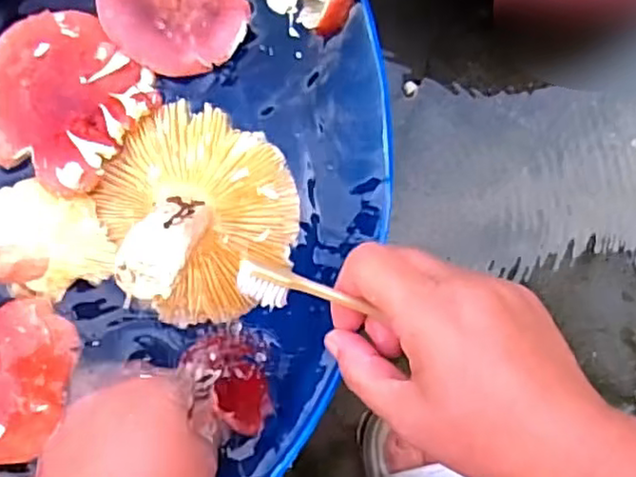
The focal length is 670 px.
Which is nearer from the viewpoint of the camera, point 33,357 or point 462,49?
point 33,357

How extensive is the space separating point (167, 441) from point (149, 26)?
203 mm

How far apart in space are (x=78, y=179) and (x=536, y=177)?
38.2 centimetres

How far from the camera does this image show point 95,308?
35.1 cm

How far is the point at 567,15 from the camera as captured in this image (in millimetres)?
572

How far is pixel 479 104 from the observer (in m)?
0.572

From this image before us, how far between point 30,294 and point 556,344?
0.843ft

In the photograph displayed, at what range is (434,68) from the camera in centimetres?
57.3

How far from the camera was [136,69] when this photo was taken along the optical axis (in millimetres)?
349

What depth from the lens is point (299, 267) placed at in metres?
0.361

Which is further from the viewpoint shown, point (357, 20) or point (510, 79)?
point (510, 79)

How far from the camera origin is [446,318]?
272 mm

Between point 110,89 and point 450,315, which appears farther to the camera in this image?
point 110,89

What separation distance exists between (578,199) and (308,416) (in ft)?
1.121

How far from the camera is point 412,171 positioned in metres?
0.571

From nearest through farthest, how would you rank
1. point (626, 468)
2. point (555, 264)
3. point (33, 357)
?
point (626, 468)
point (33, 357)
point (555, 264)

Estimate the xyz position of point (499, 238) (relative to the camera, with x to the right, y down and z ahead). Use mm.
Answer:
(156, 0, 569)

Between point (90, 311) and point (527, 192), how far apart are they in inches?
14.81

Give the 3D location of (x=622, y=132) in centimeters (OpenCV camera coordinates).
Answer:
(26.2, -9.0, 57.3)

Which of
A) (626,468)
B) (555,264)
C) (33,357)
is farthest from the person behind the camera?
(555,264)

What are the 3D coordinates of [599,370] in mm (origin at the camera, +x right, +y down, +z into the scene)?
(242, 113, 557)

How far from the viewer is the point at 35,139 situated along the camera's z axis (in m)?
0.345

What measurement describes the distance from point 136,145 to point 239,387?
139 mm
